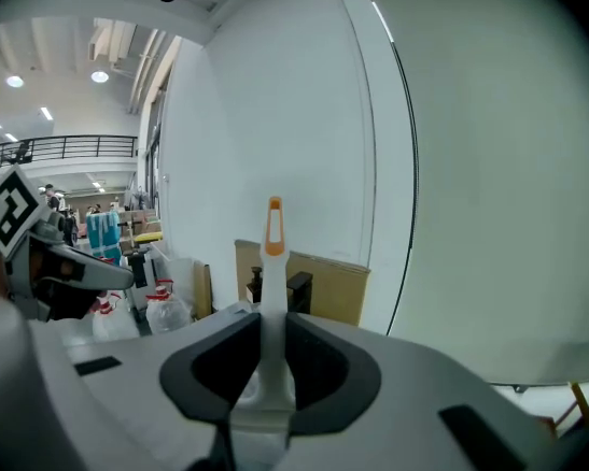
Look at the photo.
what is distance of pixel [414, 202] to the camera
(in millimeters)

It's about 345 millimeters away.

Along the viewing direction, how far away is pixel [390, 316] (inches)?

15.5 inches, roughly.

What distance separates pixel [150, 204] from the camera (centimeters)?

The camera is 300.2 centimeters from pixel [150, 204].

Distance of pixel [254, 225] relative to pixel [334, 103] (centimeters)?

Roughly 53.8 centimeters in a straight line.

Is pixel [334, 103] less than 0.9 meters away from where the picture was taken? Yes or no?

Yes

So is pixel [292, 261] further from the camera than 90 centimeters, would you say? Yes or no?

No

